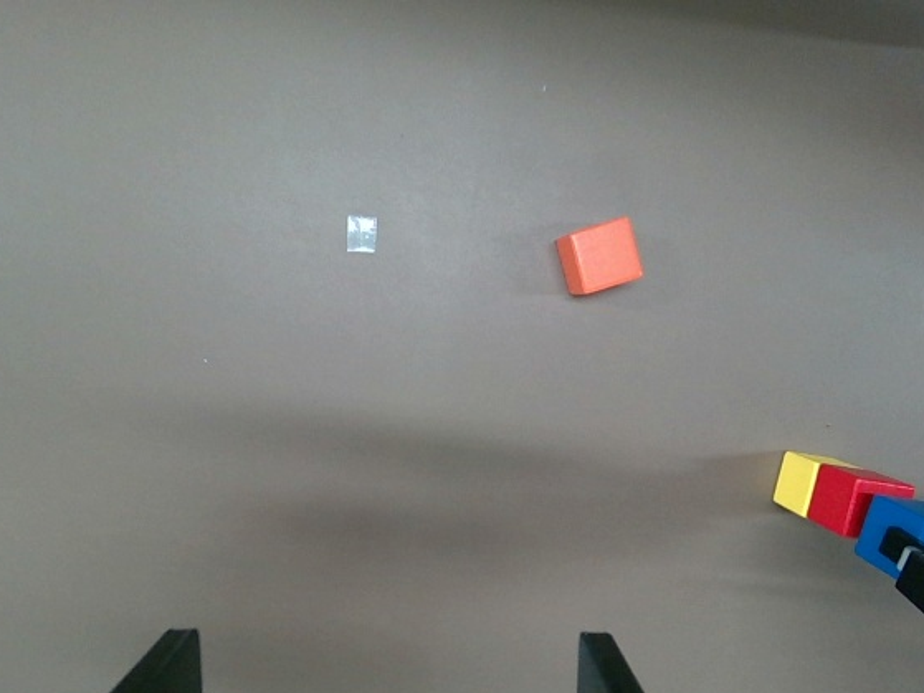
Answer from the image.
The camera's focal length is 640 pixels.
To center the orange cube on the tool axis, the gripper moves 5.7 inches right and 5.9 inches up.
The depth at the orange cube is 20.0 inches.
